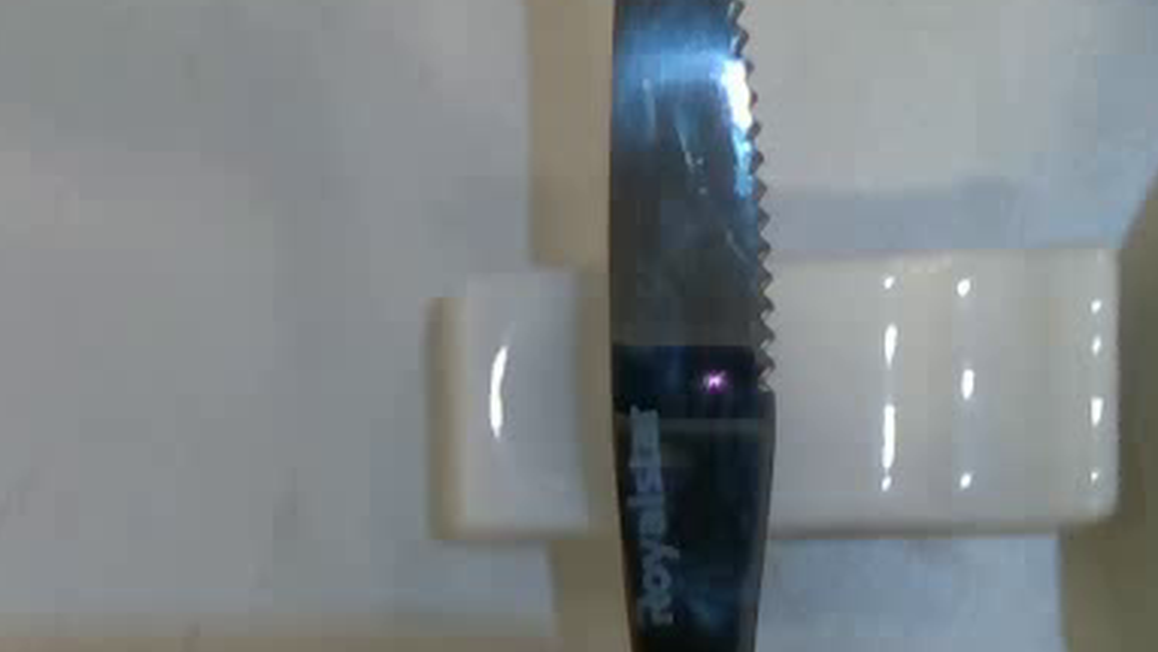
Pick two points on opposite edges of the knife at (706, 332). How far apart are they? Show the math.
Physical size: about 1.5 cm
Edges: (612, 336), (772, 330)
Apparent size = sqrt((772 - 612)^2 + (336 - 330)^2) = 160 px
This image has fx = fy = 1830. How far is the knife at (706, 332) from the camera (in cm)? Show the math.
Distance from the camera = focal length * physical size / apparent size = 1830 * 1.5 / 160 = 17.2 cm
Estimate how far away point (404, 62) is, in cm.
22.7
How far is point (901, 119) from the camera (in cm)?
22.0
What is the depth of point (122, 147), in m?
0.231
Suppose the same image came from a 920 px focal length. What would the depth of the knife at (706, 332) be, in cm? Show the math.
Distance from the camera = focal length * physical size / apparent size = 920 * 1.5 / 160 = 8.6 cm
